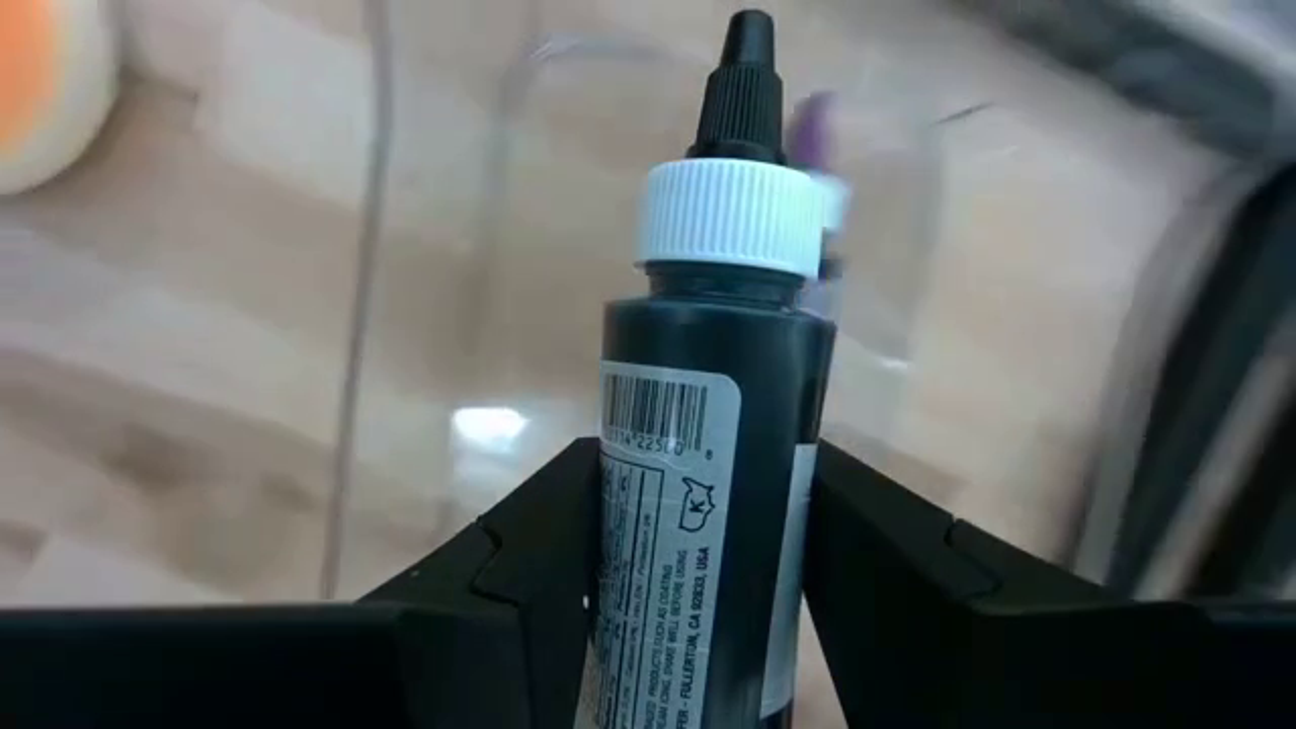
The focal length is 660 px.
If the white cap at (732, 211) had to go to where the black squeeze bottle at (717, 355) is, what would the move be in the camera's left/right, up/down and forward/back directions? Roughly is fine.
left: 0 centimetres, then down: 2 centimetres, then back: 0 centimetres
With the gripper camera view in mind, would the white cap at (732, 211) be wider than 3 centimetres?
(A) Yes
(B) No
B
